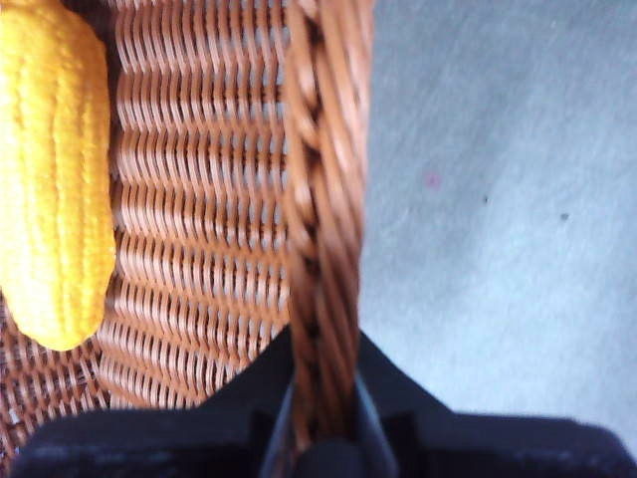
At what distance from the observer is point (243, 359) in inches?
7.32

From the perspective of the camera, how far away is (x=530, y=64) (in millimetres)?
288

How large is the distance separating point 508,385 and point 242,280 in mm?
239

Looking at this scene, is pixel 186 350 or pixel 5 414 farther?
pixel 5 414

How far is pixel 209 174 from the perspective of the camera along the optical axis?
18.3 centimetres

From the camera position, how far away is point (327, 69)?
3.21 inches

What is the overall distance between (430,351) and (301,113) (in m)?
0.275

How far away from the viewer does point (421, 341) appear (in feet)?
1.064

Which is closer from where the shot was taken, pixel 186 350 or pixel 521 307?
pixel 186 350

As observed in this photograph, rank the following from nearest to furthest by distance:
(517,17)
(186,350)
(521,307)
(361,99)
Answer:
(361,99)
(186,350)
(517,17)
(521,307)

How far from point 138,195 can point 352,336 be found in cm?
14.6

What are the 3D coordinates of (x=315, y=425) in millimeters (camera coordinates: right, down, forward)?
(-2, 39, 94)

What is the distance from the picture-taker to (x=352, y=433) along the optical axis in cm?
8.7

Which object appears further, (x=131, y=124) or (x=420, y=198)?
(x=420, y=198)

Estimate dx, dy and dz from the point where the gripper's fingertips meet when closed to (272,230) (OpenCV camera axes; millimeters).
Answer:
(-21, -29, 40)

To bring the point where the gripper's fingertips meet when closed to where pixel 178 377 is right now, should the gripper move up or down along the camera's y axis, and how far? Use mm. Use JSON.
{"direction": "down", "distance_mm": 37}

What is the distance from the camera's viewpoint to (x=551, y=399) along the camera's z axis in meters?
0.330

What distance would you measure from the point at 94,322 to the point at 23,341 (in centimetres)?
4.6

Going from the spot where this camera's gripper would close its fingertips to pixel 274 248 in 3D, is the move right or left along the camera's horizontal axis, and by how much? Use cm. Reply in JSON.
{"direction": "left", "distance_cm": 2.0}

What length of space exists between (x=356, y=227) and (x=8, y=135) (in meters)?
0.167

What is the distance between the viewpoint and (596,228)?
0.307m

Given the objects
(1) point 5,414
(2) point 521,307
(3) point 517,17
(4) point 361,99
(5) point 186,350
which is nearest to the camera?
(4) point 361,99

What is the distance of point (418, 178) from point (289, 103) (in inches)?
8.99

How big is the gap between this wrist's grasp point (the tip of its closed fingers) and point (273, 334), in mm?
52

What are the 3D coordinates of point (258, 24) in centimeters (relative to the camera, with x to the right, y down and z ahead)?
(-2.5, -7.8, 16.6)

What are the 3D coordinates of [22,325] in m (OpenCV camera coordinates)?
(-0.134, 0.039, 0.198)

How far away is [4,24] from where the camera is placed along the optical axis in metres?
0.175
